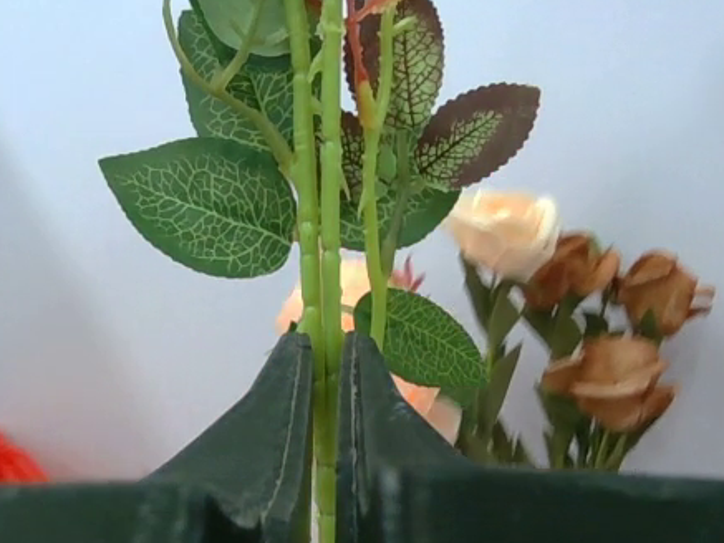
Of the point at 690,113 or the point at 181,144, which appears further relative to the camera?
the point at 690,113

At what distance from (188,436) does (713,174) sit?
41.4 cm

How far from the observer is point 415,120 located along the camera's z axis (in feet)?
0.491

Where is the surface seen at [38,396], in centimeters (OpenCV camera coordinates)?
(-29.7, 11.5, 63.8)

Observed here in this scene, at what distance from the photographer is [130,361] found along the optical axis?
22.84 inches

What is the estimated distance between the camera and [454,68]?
426 millimetres

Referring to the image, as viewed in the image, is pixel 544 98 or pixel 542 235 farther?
pixel 544 98

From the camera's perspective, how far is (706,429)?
39.1 cm

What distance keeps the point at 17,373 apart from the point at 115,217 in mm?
202

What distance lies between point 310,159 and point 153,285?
44.7 cm

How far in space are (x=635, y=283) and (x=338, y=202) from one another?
0.243m

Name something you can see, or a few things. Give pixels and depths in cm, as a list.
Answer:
- upright green flower stem (320, 204): 14.0 cm

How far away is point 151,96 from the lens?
52.9cm

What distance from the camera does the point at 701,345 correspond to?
0.387 m

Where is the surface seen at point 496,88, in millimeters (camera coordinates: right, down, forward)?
(27, -38, 148)

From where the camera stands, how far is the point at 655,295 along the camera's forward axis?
1.112 feet

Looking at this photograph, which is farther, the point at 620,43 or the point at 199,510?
the point at 620,43

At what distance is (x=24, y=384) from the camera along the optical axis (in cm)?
64.5
